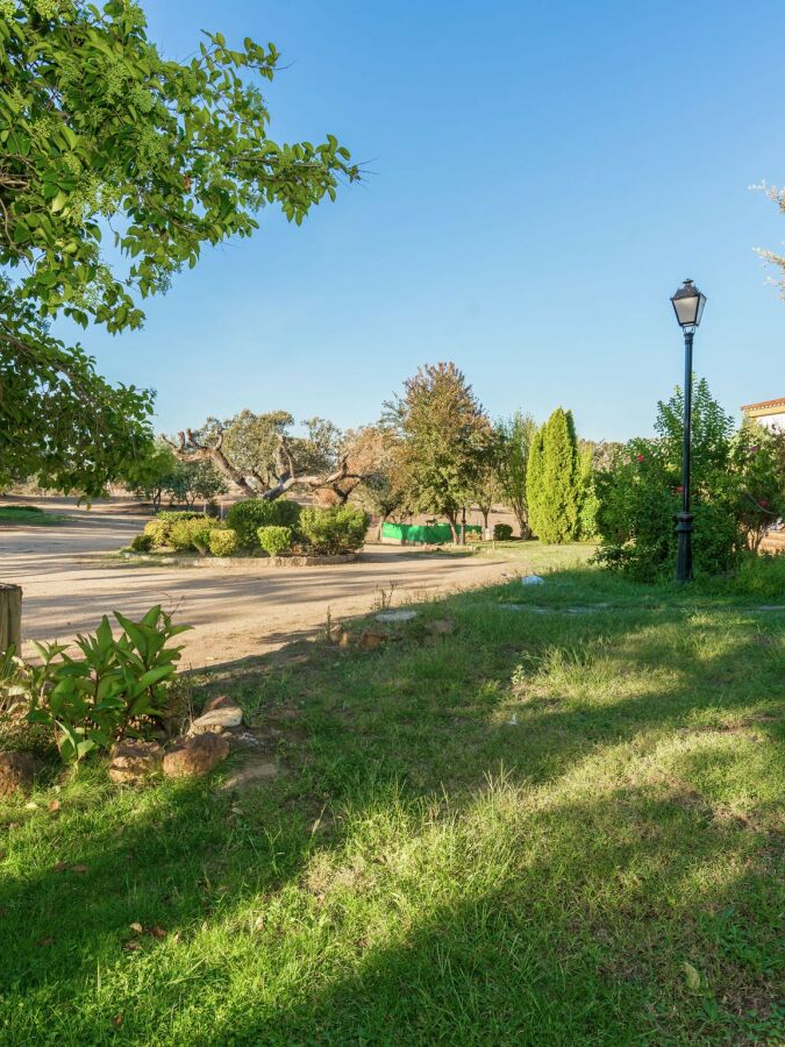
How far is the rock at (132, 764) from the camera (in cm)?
356.1
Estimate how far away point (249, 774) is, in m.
3.568
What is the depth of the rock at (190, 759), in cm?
357.8
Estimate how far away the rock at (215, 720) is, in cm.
411.7
